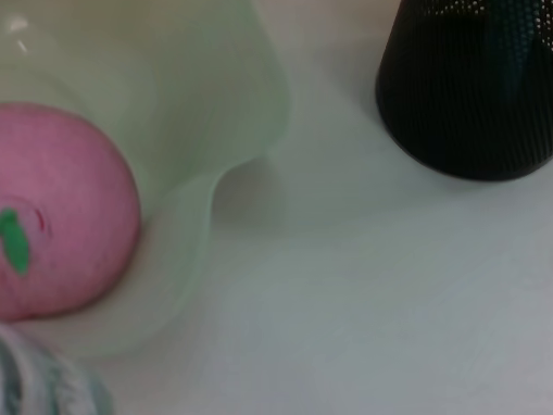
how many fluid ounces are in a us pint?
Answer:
there are 16 us fluid ounces in a us pint.
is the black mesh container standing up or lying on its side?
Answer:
it's standing upright.
Which is closer: pixel (372,25), the pen holder seen at (506,62)? Tell me briefly.
Answer:
Looks like the pen holder seen at (506,62).
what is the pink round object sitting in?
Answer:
it's sitting in a pale green, wavy-edged bowl.
Depth to pixel (129,8), please. Give it in cm. Tell me briefly.
Answer:
Depth: 25.1 cm.
How far apart are pixel (470,126) and the pen holder seen at (506,62) in real space, point to point? Give it in cm. Tell me briefly.
Answer:
approx 3.0 cm
Report the depth value at pixel (118,360). Give it in cm. Tell me briefly.
Answer:
Looks like 20.9 cm.
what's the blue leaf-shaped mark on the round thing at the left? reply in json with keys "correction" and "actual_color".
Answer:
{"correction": "the leaf-shaped mark isn't blue", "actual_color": "green"}
